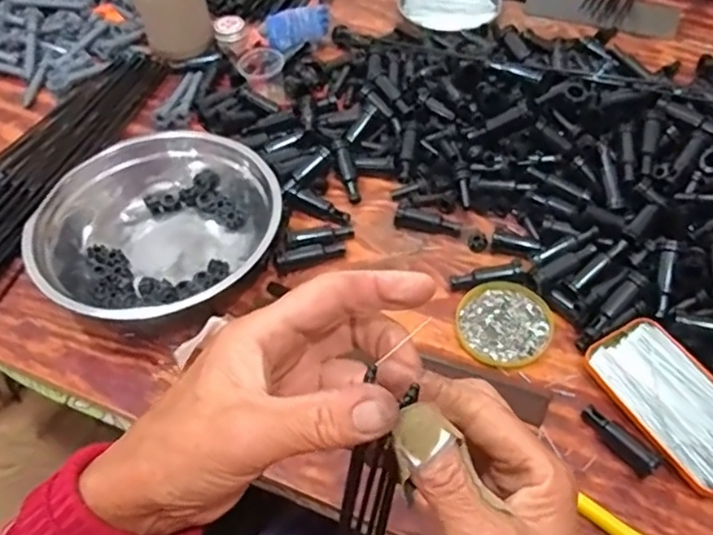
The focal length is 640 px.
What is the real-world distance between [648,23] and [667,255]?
0.453 m

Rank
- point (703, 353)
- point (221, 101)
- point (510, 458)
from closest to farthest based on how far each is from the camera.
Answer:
1. point (510, 458)
2. point (703, 353)
3. point (221, 101)

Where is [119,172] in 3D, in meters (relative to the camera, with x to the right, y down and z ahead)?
(-0.234, -0.093, 0.655)

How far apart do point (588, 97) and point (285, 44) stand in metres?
0.376

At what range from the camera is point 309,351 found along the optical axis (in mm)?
301

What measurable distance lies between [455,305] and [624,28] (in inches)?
20.26

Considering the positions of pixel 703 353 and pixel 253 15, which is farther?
pixel 253 15

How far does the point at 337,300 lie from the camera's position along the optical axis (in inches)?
11.20

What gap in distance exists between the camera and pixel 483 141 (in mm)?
672

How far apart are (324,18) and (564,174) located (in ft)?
1.243

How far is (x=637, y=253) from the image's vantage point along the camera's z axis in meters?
0.572

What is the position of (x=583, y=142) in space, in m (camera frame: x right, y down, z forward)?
(0.231, -0.125, 0.647)

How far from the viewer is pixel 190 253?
642mm

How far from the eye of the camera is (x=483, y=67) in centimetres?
70.4

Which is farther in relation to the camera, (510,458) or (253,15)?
(253,15)

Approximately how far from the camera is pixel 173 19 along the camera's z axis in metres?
0.830

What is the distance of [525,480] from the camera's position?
0.842ft

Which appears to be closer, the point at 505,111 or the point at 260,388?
the point at 260,388

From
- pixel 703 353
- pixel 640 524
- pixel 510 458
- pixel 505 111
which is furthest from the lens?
pixel 505 111

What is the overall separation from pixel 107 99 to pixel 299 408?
633mm

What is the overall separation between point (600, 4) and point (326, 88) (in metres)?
0.398

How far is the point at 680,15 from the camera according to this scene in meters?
0.859

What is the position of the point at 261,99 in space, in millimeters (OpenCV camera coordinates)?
(-106, -189, 749)
